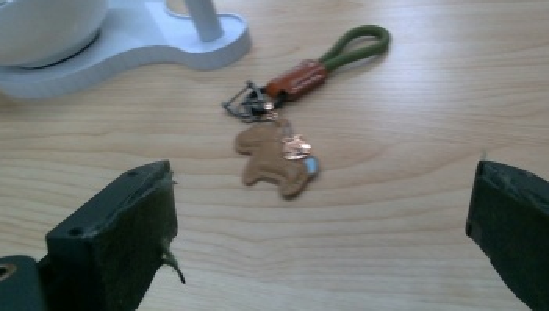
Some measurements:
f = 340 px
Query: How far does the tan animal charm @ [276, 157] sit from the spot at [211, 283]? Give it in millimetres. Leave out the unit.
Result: 73
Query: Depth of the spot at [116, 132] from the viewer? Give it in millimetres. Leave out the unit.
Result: 237
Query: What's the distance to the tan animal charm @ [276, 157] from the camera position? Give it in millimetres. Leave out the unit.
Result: 190
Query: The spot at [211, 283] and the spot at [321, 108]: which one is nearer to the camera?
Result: spot at [211, 283]
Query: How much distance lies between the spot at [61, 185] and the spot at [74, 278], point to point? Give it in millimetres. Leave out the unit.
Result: 177
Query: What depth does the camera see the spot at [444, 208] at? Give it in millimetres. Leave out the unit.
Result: 156
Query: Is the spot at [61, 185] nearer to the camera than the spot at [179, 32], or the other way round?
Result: spot at [61, 185]
